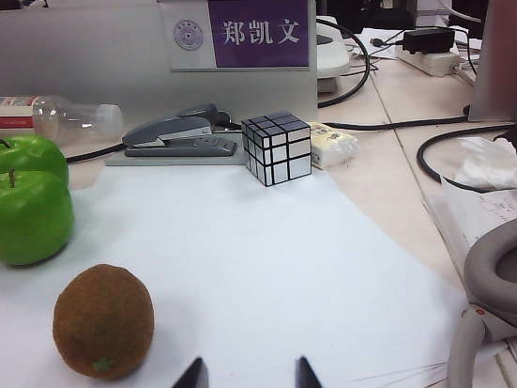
**how far forward along the approach axis is the apple seen at x=29, y=219 relative to the finger tips
Options: 11.0 cm | 21.0 cm**
21.0 cm

**Say whether the apple seen at x=29, y=219 is left of the gripper.
Options: No | Yes**
Yes

